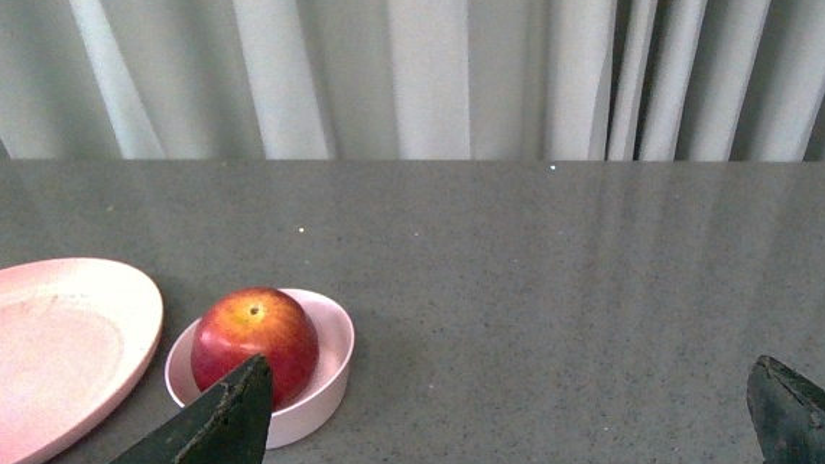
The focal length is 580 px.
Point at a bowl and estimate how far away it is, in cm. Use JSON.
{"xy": [315, 405], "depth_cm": 35.5}
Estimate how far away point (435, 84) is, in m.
0.678
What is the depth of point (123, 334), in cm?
45.1
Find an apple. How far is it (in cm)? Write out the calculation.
Pixel: (257, 318)
Edge pixels: (197, 328), (317, 360)
Size in pixels = sqrt((317 - 197)^2 + (360 - 328)^2) = 124 px
Actual size: about 7.6 cm
Depth = focal length * actual size / size in pixels = 580 * 7.6 / 124 = 35.5 cm
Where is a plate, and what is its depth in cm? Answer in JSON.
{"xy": [81, 318], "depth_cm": 46.7}
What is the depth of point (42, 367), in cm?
42.1
